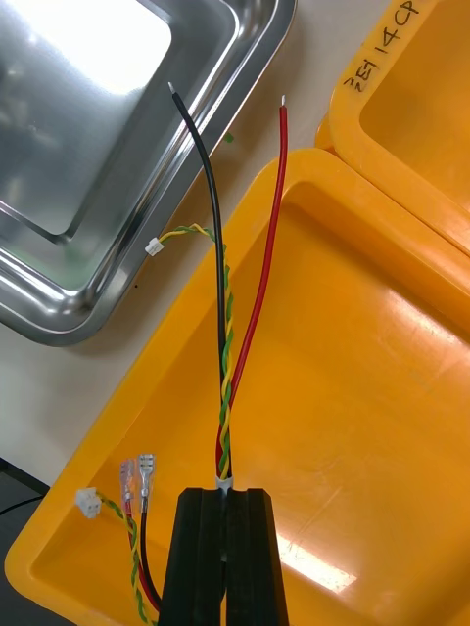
Prompt: I need the actual distance from point (201, 164) to the tray at (88, 147), not the on-screen one. Use mm. Tell me briefly.
Response: The vector from point (201, 164) to the tray at (88, 147) has a length of 80mm.

Prompt: what is distance of the tray at (88, 147) to the camera
Use mm. Tell me briefly.
Response: The z-distance from the camera to the tray at (88, 147) is 239mm.

Prompt: Give me the range from the camera to point (111, 419). Use mm. Tell me briefly.
Response: Measured from the camera, point (111, 419) is 207mm away.

Prompt: i need the depth for point (370, 542)
Use mm. Tell me briefly.
Response: Point (370, 542) is at a depth of 295mm.

Prompt: Please report the distance between the lens and point (394, 490). Use mm. Tell me briefly.
Response: The estimated depth of point (394, 490) from the camera is 284mm.

Prompt: Which of point (414, 357) and point (80, 28) is the camera farther from? Tell me briefly.
Response: From the camera's viewpoint, the farther of point (414, 357) and point (80, 28) is point (414, 357).

